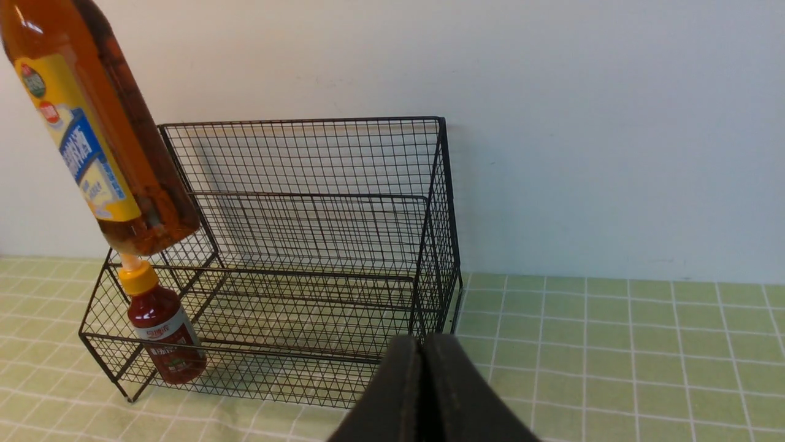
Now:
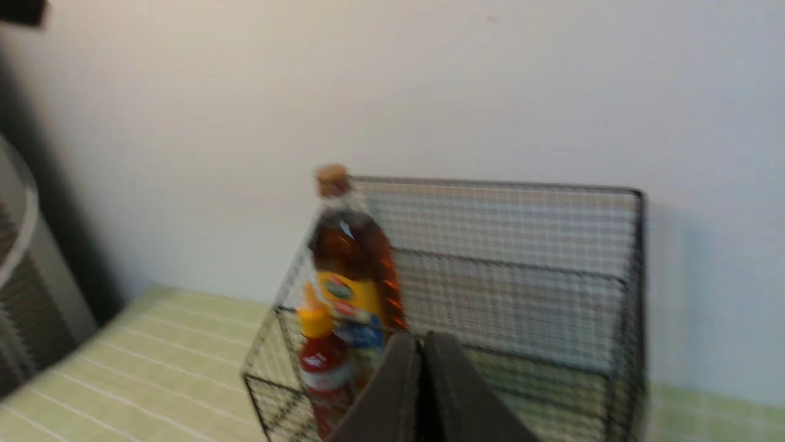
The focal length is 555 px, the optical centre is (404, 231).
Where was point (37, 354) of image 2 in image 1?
out of view
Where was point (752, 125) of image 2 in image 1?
[521, 51]
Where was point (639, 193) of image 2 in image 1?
[437, 118]
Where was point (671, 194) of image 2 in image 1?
[466, 116]
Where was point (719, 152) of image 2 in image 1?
[499, 76]
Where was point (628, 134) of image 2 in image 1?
[425, 64]
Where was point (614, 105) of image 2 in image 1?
[409, 37]
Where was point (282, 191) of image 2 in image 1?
hidden
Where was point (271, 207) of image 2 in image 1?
hidden
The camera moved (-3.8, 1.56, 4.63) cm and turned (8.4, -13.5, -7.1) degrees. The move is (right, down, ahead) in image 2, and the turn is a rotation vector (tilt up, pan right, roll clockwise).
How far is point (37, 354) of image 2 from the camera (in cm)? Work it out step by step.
Same point in image 1: out of view, so can't triangulate
Depth ≈ 95.6 cm
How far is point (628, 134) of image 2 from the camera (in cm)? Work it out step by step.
Same point in image 1: (425, 64)
Lens distortion: small
Without the rotation = (425, 64) rotated by (-8.4, 13.5, 7.1) degrees = (573, 157)
Shift in x = 573 − 628 = -55 px
Pixels from centre = 573 − 404 = 169 px
Depth = (focal length × move right − pixels from centre × move ahead) / shift = (555 × (-3.8) − 169 × 4.63) / (-55) = (-2109 − 782.47) / (-55) = -2891.47 / (-55) = 52.6 cm
